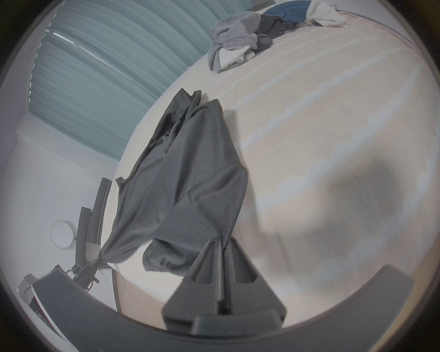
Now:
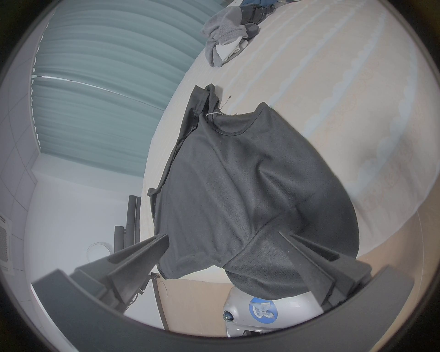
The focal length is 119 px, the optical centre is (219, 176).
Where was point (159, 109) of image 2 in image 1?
[152, 96]
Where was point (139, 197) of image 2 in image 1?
[111, 182]
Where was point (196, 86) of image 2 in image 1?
[181, 90]
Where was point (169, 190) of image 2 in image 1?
[133, 194]
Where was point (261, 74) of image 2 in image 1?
[254, 96]
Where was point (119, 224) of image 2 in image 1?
[86, 206]
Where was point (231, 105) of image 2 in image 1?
hidden
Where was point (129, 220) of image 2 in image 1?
[97, 203]
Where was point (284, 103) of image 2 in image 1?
[266, 145]
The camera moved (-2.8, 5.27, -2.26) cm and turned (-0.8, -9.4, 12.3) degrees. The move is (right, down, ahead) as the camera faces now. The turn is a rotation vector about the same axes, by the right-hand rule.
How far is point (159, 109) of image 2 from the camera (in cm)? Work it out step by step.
Same point in image 1: (152, 96)
Lens distortion: too large to triangulate
Depth ≈ 139.1 cm
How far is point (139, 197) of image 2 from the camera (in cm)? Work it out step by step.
Same point in image 1: (111, 182)
Lens distortion: too large to triangulate
Depth ≈ 210.4 cm
